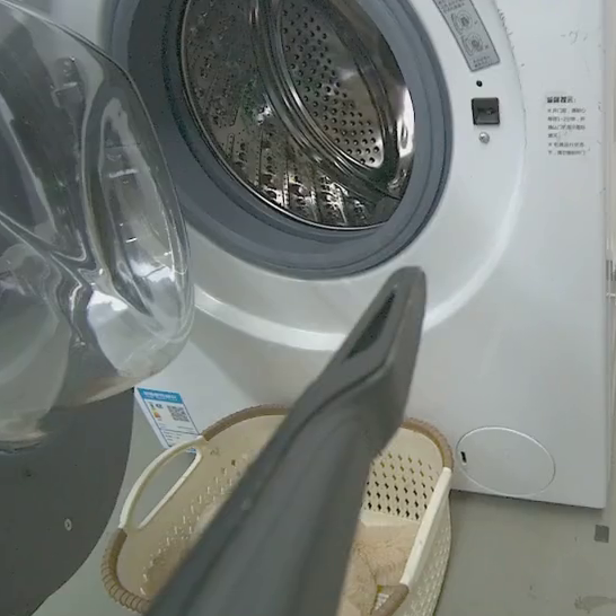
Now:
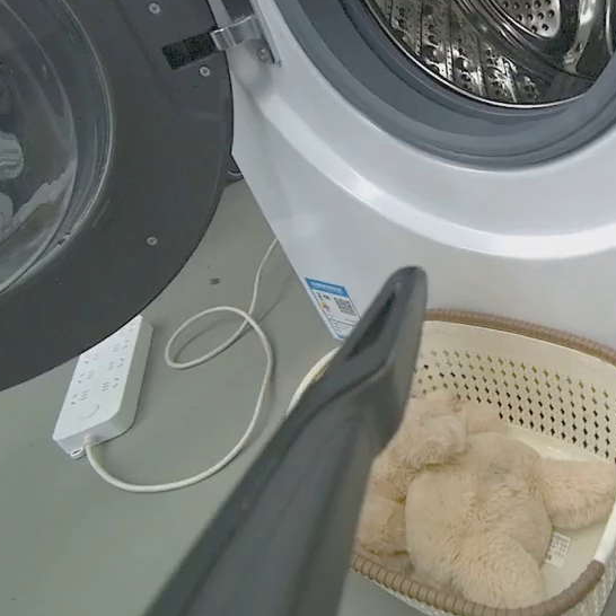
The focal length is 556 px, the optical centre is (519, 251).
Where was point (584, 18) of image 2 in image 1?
[404, 152]
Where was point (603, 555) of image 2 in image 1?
[407, 579]
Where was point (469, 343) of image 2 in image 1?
hidden
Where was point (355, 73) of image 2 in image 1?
[199, 203]
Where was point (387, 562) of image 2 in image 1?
out of view
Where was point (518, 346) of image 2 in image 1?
hidden
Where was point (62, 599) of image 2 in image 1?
out of view
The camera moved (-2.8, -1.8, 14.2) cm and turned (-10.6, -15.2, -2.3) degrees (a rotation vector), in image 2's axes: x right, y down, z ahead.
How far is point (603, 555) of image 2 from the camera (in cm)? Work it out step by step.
In image 1: (407, 579)
Lens distortion: small
Corrected for the turn = (407, 579) rotated by (10.6, 15.2, 2.3) degrees = (550, 446)
Disparity in y = 446 − 555 = -109 px
Pixels from centre = 446 − 251 = 195 px
Depth = (focal length × move down − pixels from centre × move ahead) / disparity = (556 × (-1.8) − 195 × 14.2) / (-109) = (-1000.8 − 2769) / (-109) = -3769.8 / (-109) = 34.6 cm
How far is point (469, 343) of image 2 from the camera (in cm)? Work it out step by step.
In image 1: hidden, so can't triangulate
Depth by eye ≈ 56.6 cm
